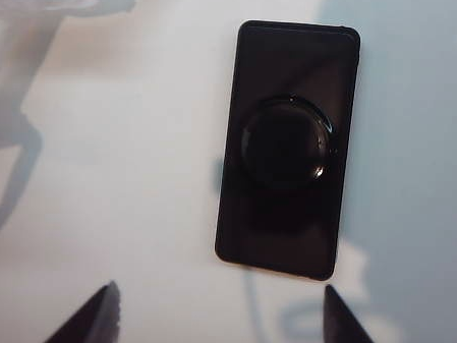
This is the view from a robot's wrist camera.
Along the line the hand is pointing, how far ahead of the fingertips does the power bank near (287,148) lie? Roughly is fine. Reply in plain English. Roughly 6 inches ahead of the tips.
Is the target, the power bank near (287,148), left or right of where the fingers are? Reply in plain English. Easy: right.
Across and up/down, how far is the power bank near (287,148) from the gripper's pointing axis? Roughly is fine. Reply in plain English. It's 1 inch to the right and 3 inches down.
